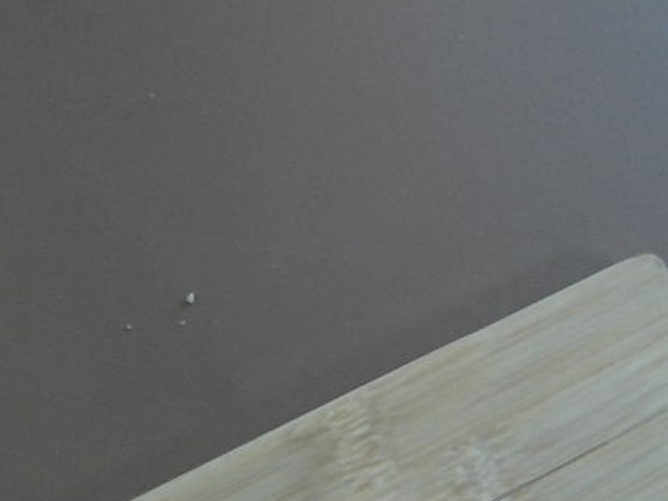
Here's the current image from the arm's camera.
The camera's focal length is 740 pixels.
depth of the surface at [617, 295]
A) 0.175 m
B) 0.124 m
A
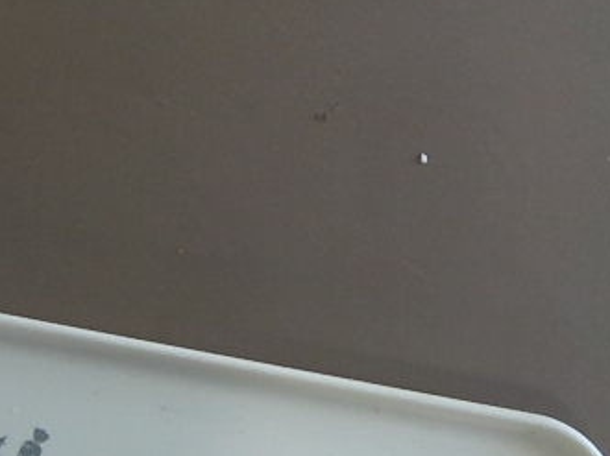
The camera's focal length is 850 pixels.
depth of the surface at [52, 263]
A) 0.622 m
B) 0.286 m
B
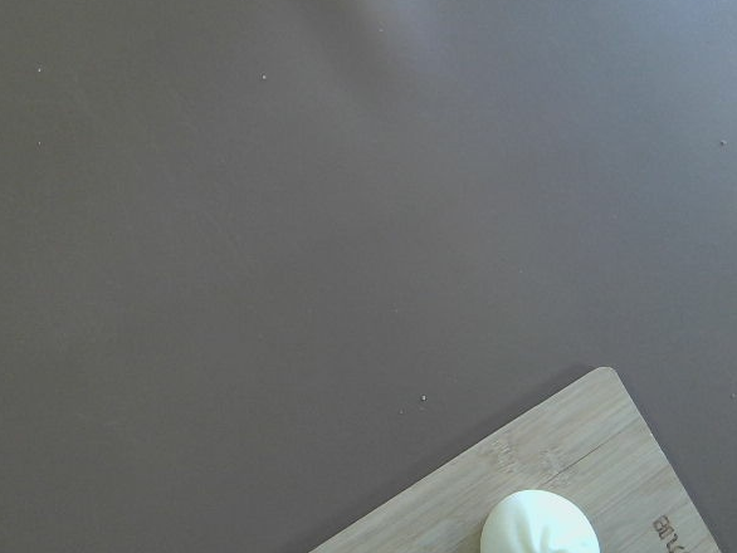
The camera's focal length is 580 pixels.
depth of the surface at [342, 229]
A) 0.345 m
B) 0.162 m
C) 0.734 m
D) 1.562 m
A
